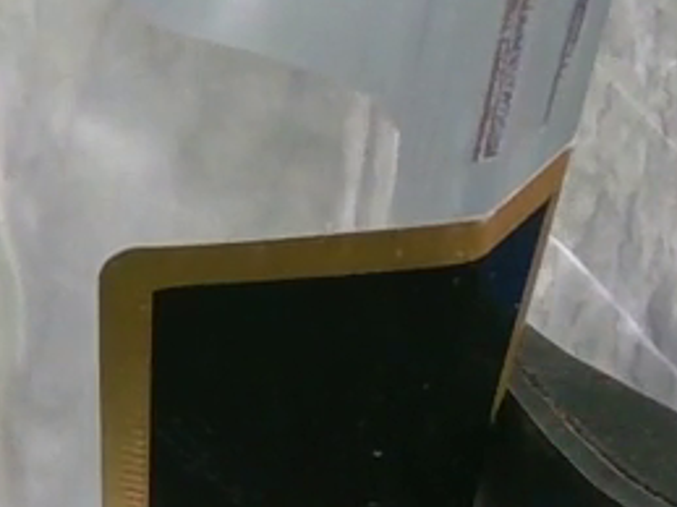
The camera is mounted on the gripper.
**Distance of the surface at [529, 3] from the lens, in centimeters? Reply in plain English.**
7.2 cm or so.

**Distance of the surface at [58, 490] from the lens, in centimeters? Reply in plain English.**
9.3 cm or so.

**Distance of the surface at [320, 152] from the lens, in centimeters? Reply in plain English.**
7.3 cm or so.

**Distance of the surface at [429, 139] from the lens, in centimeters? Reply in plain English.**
7.4 cm or so.

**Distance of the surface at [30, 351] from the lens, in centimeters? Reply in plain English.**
8.3 cm or so.

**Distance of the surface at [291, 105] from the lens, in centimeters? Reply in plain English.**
7.1 cm or so.

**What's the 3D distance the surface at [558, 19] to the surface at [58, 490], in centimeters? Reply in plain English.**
Roughly 5.4 cm.

